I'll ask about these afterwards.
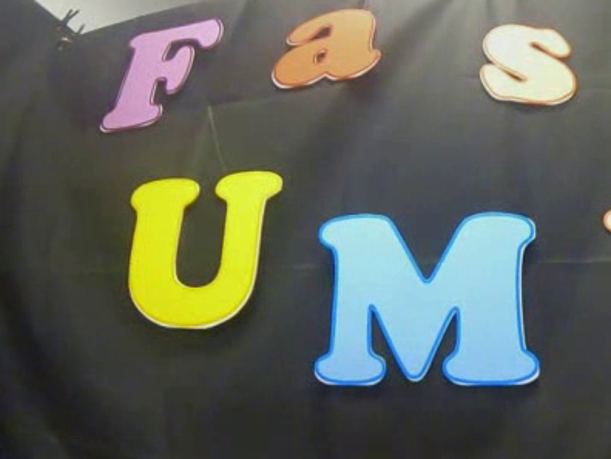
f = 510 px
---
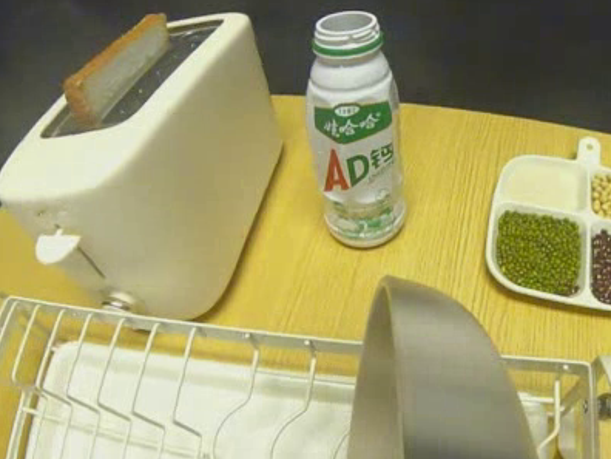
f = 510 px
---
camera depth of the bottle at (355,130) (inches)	11.7
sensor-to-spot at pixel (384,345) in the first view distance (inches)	29.7
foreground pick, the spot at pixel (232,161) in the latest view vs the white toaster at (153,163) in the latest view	white toaster at (153,163) in the latest view
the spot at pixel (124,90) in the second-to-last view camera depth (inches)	43.8
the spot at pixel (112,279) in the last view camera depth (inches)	11.9
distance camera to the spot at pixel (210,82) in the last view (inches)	12.6
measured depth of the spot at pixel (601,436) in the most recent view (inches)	9.8
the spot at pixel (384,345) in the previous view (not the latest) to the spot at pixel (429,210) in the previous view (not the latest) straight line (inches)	10.1
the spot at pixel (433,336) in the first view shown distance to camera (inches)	28.9
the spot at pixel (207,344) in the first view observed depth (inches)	33.0
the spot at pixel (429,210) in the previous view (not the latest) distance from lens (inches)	31.7
